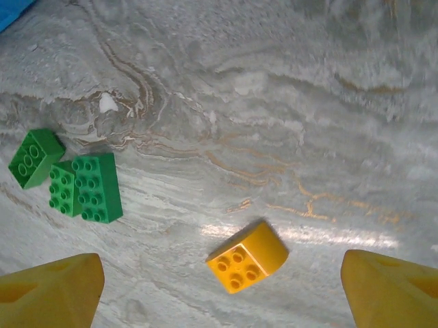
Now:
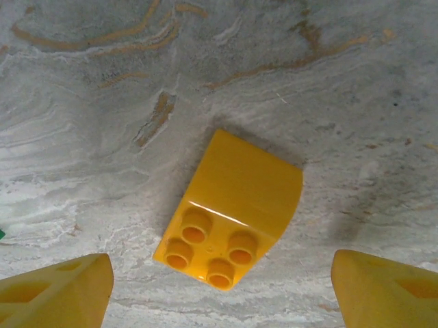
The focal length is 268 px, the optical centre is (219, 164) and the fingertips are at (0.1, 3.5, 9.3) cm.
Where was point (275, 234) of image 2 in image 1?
[268, 273]
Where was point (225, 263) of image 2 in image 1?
[241, 277]
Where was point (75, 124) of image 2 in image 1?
[204, 190]
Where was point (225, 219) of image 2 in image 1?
[250, 258]
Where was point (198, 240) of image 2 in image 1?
[238, 261]
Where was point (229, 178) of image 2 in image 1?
[260, 242]
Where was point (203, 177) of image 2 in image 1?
[252, 237]
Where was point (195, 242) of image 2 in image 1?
[236, 261]
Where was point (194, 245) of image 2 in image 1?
[233, 263]
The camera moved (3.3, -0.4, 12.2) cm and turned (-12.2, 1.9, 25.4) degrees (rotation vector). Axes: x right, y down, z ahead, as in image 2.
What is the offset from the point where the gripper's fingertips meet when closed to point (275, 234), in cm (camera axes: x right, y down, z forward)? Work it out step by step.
In image 1: (268, 273)
Lens distortion: small
With the camera's turn undone = (268, 273) rotated by (12.2, -1.9, -25.4) degrees = (284, 185)
Shift in y = 185 - 234 = -49 px
Pixels from centre = 185 - 164 = 21 px
Depth = (focal length * move down - pixels from centre * move ahead) / shift = (268 * (-0.4) - 21 * 12.2) / (-49) = (-107.2 - 256.2) / (-49) = -363.4 / (-49) = 7.4 cm
Right of the camera = (x - centre x) * depth / focal length = (275 - 219) * 7.4 / 268 = 1.5 cm
Down from the camera = (y - centre y) * depth / focal length = (234 - 164) * 7.4 / 268 = 1.9 cm
From the fingertips = (right, down, depth) - fingertips = (1.5, 1.9, 7.4) - (0.1, 3.5, 9.3) = (1.4, -1.6, -1.9) cm
Would closing now pinch that exact spot? no
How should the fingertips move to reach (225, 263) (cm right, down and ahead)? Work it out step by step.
In image 1: (241, 277)
Lens distortion: small
With the camera's turn undone = (241, 277) rotated by (12.2, -1.9, -25.4) degrees = (263, 199)
Shift in y = 199 - 263 = -64 px
Pixels from centre = 199 - 164 = 35 px
Depth = (focal length * move down - pixels from centre * move ahead) / shift = (268 * (-0.4) - 35 * 12.2) / (-64) = (-107.2 - 427) / (-64) = -534.2 / (-64) = 8.3 cm
Right of the camera = (x - centre x) * depth / focal length = (225 - 219) * 8.3 / 268 = 0.2 cm
Down from the camera = (y - centre y) * depth / focal length = (263 - 164) * 8.3 / 268 = 3.1 cm
From the fingertips = (right, down, depth) - fingertips = (0.2, 3.1, 8.3) - (0.1, 3.5, 9.3) = (0.1, -0.4, -1.0) cm
Would closing now pinch that exact spot? yes
